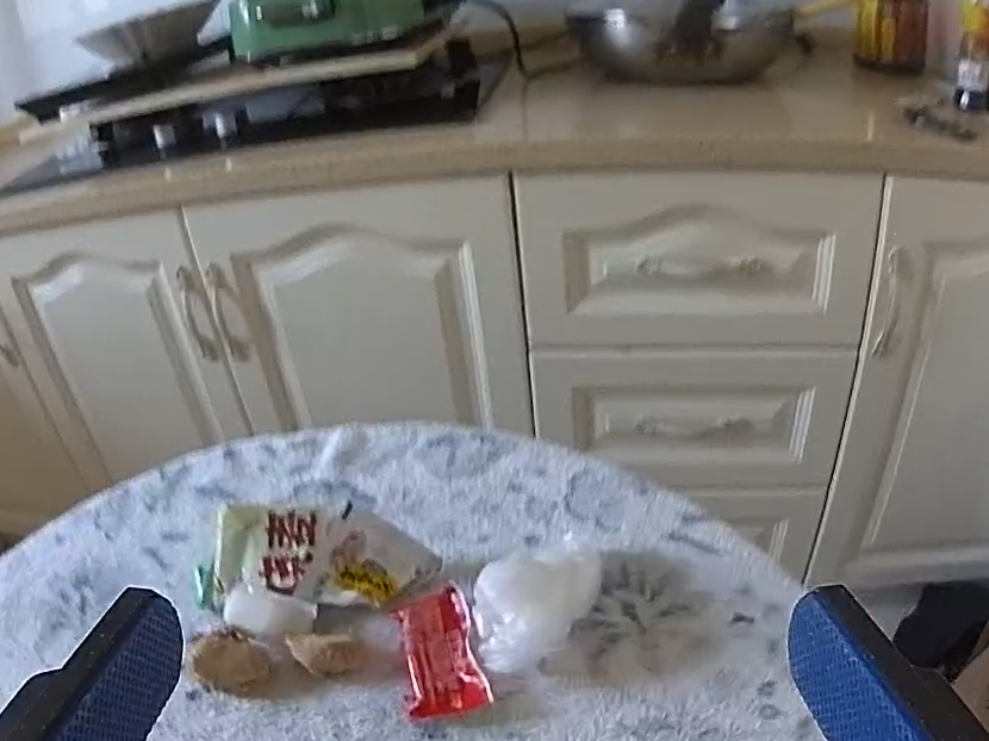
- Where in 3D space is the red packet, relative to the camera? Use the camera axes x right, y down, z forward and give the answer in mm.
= -15, 126, 318
